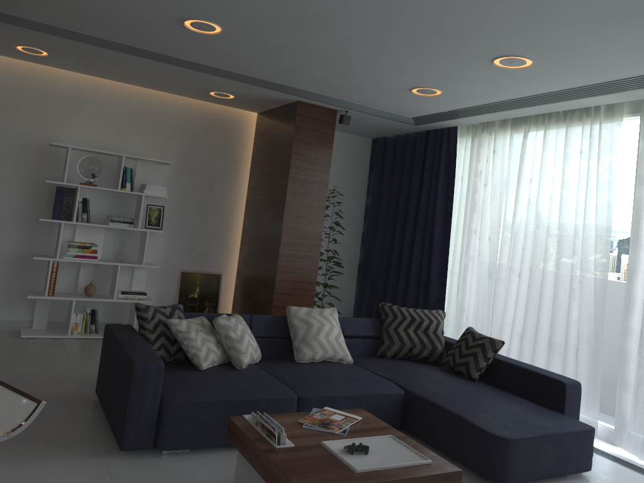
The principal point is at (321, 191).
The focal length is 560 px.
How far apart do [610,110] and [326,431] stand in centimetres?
337

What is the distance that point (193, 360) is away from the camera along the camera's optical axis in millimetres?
3565

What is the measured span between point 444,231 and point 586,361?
191 cm

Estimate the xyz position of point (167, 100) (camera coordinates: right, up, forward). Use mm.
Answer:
(-1671, 985, 6011)

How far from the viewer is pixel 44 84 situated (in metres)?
5.43

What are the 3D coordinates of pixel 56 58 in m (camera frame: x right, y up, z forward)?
(-2.40, 1.20, 5.01)

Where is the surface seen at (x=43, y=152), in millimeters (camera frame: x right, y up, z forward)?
(-2724, 385, 5424)

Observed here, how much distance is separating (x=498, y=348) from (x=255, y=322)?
186 centimetres

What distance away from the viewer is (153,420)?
9.84 ft

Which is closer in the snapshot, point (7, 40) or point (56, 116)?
point (7, 40)

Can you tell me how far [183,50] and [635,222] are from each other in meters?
3.62

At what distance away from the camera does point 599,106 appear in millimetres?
4491

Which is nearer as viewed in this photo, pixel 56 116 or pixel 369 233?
pixel 56 116

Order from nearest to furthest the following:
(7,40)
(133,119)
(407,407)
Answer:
(407,407), (7,40), (133,119)

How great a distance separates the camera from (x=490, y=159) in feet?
17.8

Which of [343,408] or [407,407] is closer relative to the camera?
[343,408]

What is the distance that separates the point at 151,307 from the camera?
368cm

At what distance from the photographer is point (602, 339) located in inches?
166

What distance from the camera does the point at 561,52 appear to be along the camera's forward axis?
336 cm

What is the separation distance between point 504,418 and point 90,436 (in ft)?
8.01

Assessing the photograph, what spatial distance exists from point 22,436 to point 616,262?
420 centimetres

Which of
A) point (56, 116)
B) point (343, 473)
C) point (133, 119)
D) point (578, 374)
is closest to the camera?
point (343, 473)

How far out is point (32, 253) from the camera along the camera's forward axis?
17.6 feet
